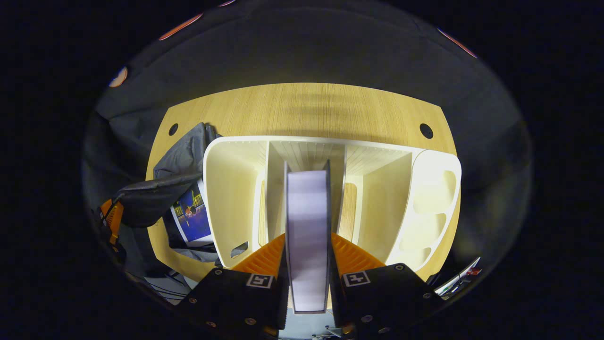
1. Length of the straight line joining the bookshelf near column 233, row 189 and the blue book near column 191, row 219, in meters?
about 0.185 meters
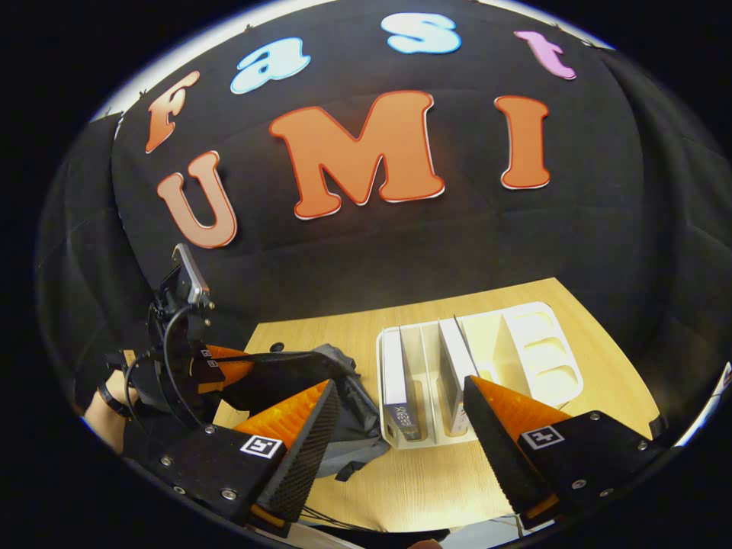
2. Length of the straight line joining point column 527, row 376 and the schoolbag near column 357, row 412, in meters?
about 0.328 meters
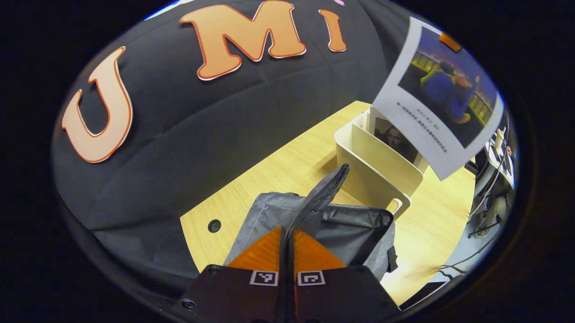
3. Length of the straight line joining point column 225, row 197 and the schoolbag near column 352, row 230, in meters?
about 0.434 meters
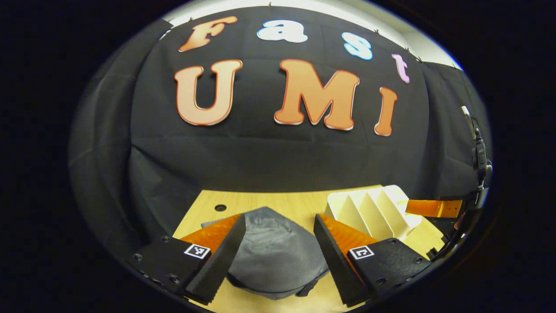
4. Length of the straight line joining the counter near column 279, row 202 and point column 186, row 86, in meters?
about 0.732 meters
